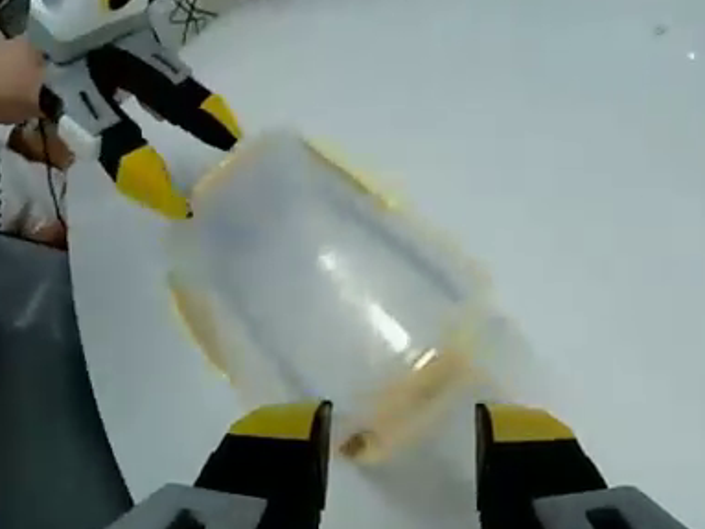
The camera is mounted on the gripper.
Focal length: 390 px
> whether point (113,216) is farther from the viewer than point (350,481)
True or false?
true
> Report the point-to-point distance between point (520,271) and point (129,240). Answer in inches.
about 14.8 inches
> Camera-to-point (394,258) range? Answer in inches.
about 9.4 inches
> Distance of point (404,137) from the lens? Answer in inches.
about 11.1 inches
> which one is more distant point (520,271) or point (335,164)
point (335,164)
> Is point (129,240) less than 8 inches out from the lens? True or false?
false
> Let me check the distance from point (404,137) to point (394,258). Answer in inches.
about 4.0 inches
